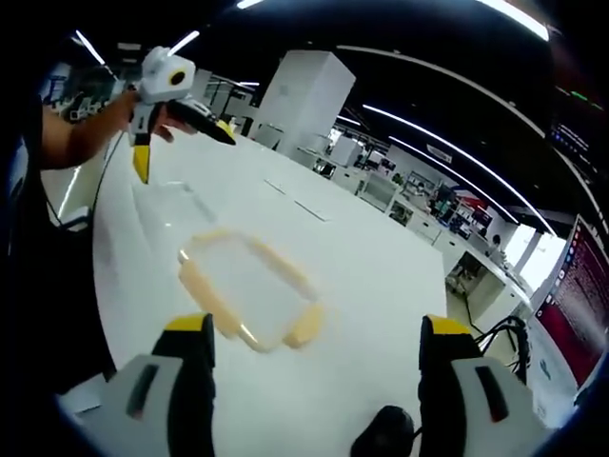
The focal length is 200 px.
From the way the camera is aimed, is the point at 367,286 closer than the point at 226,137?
No

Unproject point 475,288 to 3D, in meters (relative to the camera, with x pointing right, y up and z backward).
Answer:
(2.453, -0.881, -2.243)

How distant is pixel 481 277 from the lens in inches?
88.71

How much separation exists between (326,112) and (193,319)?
3.864 metres

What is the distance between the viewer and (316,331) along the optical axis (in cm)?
24.4

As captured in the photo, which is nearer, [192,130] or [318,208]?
[192,130]

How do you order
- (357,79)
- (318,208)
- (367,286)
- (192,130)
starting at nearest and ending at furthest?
1. (192,130)
2. (367,286)
3. (318,208)
4. (357,79)

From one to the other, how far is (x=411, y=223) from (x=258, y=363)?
2326 millimetres

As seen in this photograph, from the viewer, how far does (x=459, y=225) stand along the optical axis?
8.210 ft

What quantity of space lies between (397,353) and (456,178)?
20.939 ft

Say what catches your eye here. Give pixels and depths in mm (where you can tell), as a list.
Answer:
- lid (246, 290): 258 mm
- mouse (381, 443)
- box (176, 205): 349 mm

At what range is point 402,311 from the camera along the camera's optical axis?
0.362m

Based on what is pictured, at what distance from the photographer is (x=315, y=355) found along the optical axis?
0.214m

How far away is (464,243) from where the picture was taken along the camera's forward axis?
2221 mm

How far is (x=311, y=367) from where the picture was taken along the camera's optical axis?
0.197 m

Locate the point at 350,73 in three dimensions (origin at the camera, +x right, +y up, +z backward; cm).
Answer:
(70.0, 306.6, -297.4)

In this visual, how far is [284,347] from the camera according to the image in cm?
20.7

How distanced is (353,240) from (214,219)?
0.377 m
